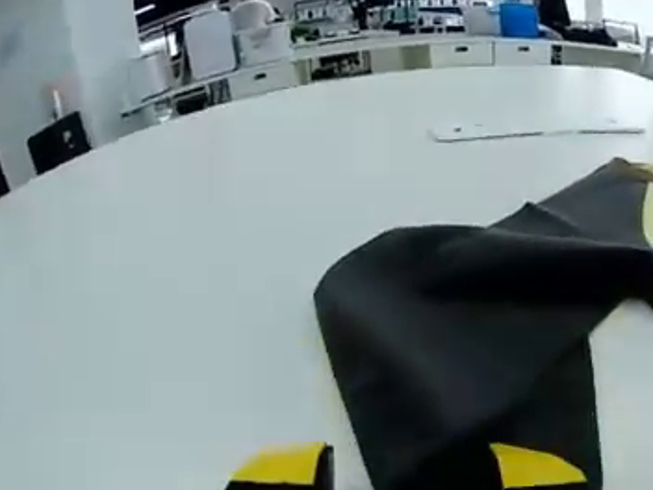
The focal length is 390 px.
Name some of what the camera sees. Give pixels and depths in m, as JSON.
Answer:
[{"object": "shirt", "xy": [572, 312], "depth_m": 0.163}, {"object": "dark sleeve", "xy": [460, 349], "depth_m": 0.156}, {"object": "white table", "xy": [108, 275], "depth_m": 0.319}]

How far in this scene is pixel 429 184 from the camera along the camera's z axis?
32.7 cm

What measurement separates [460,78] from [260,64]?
170.8 centimetres

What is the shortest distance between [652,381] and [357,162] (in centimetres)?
33.2

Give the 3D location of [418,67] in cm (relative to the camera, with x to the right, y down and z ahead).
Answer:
(56.9, -121.6, 242.5)

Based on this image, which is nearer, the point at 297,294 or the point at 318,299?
the point at 318,299

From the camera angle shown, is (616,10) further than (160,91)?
Yes

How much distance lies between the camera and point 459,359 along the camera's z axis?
151 millimetres

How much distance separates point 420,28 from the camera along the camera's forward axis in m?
4.934

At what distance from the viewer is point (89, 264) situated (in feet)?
1.154

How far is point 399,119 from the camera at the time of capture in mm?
518

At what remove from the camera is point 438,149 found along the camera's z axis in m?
0.395

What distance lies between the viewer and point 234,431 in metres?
0.161

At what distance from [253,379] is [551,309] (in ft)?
0.501

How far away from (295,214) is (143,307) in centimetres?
14.3

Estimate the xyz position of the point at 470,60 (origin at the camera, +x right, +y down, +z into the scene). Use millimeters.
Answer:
(834, -1177, 2139)

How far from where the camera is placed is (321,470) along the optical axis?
9.1cm

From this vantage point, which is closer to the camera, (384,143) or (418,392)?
(418,392)
